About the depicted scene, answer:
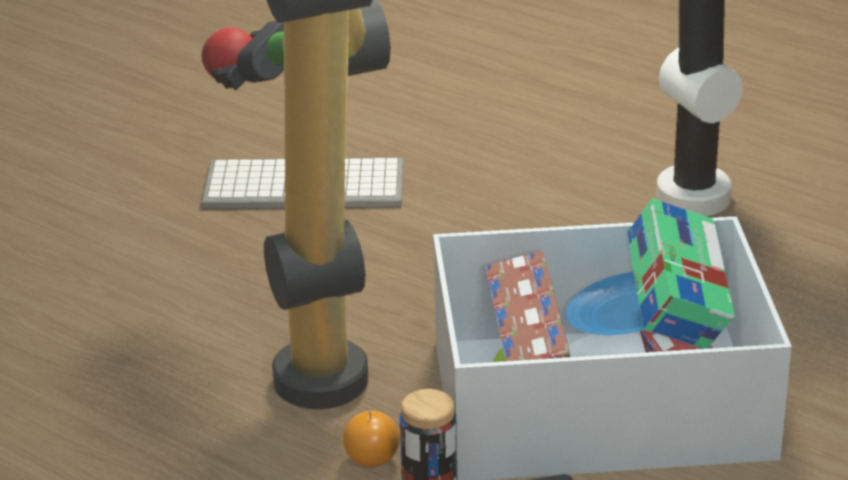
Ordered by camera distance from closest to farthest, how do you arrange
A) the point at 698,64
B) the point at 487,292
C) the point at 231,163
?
the point at 487,292 < the point at 698,64 < the point at 231,163

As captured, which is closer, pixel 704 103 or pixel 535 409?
pixel 535 409

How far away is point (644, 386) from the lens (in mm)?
2326

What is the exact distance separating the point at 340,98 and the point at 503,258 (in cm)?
40.6

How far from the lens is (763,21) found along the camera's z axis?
11.352 feet

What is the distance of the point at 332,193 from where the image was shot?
2350mm

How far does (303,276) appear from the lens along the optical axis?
7.906 ft

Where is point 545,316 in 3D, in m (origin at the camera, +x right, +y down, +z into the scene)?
(0.150, 0.094, 2.409)

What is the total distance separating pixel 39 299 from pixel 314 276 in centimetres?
52.1

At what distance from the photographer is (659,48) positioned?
3377mm

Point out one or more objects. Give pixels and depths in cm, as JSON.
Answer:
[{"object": "jar", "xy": [428, 436], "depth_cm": 229.0}]

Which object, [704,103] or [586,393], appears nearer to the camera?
[586,393]

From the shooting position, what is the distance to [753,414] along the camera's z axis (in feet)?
7.750

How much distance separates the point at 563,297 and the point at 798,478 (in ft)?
1.362

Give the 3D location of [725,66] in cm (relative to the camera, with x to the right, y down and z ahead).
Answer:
(43.2, -24.9, 279.9)

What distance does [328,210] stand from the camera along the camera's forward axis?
7.756 ft

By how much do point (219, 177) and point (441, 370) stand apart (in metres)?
0.618

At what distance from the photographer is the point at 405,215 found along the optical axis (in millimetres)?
2916
